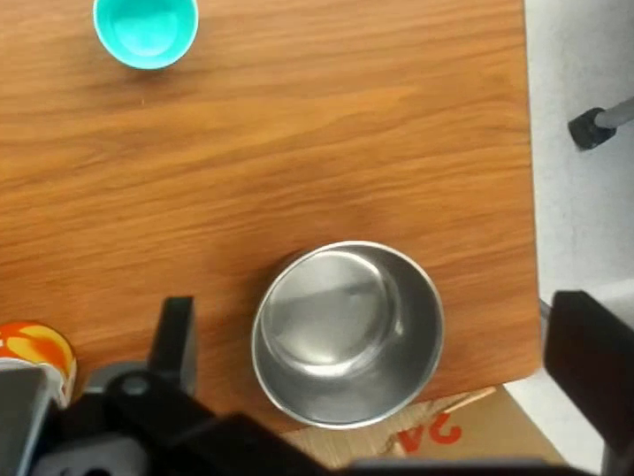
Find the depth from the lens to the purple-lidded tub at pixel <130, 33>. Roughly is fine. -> Not in this picture
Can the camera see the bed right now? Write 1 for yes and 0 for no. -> 0
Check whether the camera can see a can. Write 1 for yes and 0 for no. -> 1
